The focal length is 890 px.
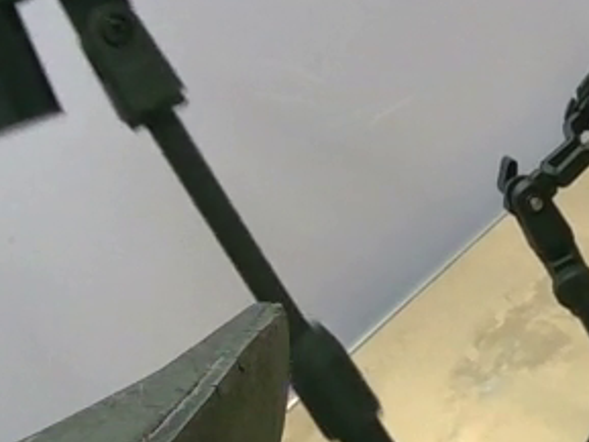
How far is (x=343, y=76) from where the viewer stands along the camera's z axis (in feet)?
2.536

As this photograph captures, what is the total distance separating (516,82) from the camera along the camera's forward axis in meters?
0.841

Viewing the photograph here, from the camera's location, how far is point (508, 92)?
0.840 m

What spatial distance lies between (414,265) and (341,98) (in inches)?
6.88

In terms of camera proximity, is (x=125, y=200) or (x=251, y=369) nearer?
(x=251, y=369)

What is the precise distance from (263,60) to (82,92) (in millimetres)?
145

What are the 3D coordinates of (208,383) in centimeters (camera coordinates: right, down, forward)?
(-1.0, 2.0, 11.0)

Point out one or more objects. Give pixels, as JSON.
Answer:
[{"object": "rod", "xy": [237, 241]}]

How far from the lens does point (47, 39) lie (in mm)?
681

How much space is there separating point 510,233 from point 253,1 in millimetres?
290

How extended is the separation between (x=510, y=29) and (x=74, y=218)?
1.410 ft

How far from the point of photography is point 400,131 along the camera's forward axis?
80.4cm

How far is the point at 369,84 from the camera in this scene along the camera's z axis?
783 mm

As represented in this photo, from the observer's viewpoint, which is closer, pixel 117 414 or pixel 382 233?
pixel 117 414

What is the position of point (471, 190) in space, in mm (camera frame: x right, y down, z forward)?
(172, -30, 843)

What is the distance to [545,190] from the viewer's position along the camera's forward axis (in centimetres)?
39.8

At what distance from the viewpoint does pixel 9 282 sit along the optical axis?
27.70 inches

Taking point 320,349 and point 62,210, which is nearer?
point 320,349
